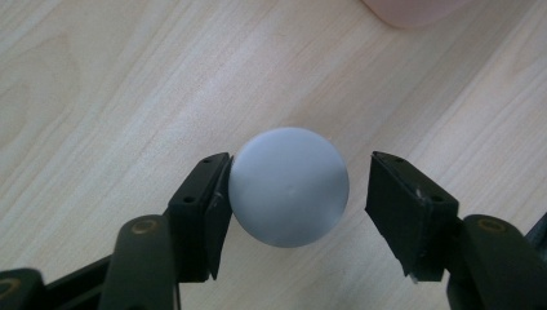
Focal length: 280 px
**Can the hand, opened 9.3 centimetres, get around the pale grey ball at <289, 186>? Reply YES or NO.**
YES.

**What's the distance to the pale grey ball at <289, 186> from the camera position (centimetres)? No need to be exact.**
9 centimetres.

